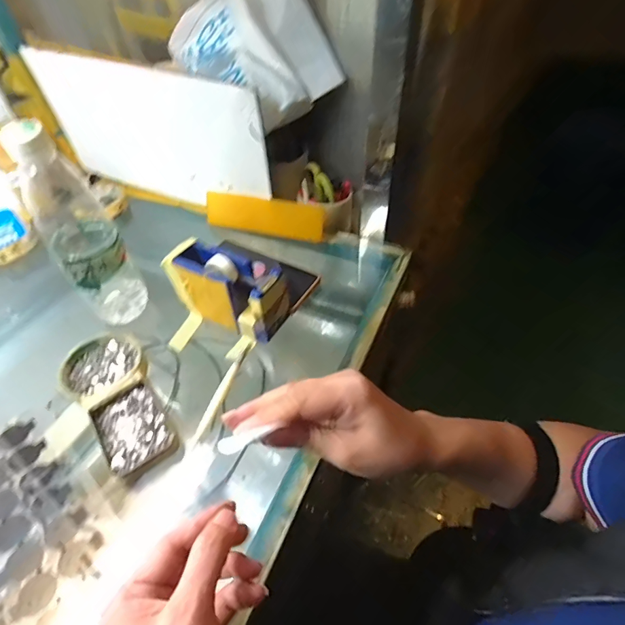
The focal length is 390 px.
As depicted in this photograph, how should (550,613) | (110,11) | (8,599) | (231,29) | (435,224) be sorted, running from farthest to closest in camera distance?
(435,224) → (110,11) → (231,29) → (8,599) → (550,613)

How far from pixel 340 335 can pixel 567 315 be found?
1262 millimetres

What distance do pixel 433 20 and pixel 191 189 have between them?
1.320 ft

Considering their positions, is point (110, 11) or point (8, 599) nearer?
point (8, 599)

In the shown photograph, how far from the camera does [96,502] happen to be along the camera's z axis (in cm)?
32.9

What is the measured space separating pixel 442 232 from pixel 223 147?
72.1 cm

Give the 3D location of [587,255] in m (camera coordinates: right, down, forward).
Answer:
(0.885, -0.185, 1.243)

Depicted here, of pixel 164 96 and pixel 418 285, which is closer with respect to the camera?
pixel 164 96

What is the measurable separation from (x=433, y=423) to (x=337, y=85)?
17.77 inches

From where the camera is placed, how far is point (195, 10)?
52.6cm

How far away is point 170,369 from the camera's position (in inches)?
24.64

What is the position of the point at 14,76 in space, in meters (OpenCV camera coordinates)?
(-0.483, -0.383, 0.626)

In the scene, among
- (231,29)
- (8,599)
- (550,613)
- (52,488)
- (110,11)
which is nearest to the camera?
(550,613)

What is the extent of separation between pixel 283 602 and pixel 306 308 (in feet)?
1.45

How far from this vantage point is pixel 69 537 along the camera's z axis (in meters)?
0.31

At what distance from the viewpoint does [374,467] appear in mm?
252

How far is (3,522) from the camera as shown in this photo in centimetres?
32.4

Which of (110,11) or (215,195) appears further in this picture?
(110,11)

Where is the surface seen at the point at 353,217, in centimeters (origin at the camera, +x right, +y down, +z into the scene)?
(6.8, -15.6, 63.7)

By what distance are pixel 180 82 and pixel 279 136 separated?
173 millimetres

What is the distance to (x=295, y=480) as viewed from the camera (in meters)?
0.34

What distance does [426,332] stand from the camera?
1197 millimetres

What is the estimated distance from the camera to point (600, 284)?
1.33m
